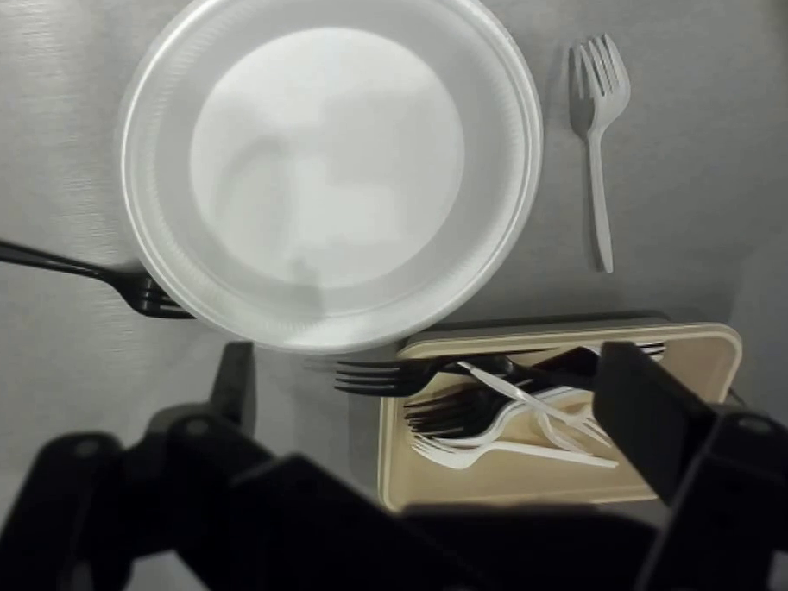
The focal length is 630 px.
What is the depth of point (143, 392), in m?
0.436
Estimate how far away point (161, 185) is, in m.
0.334
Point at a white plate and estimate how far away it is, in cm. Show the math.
Pixel: (330, 136)
Opposite edges: (120, 161), (539, 161)
Span in pixels = 539 - 120 = 419 px
Real span ~ 22.4 cm
Distance = focal length * real span / span in pixels = 630 * 22.4 / 419 = 33.7 cm
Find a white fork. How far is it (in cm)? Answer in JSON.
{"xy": [598, 72], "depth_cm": 34.1}
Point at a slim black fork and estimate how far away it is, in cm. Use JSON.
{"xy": [138, 287], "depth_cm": 39.2}
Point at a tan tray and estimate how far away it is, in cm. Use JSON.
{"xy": [510, 477], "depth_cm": 47.2}
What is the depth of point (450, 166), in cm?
36.0
